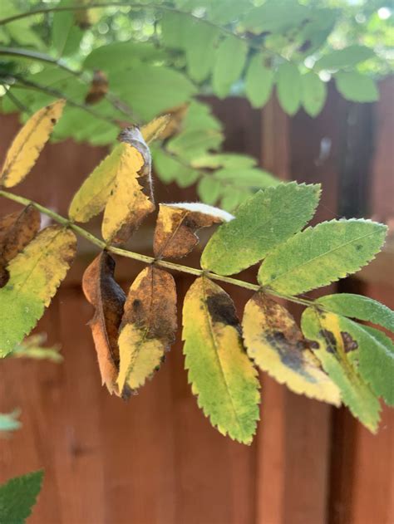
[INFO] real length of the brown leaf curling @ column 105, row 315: 4 cm
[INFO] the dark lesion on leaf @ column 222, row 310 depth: 19 cm
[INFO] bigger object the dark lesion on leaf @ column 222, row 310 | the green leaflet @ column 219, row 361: the green leaflet
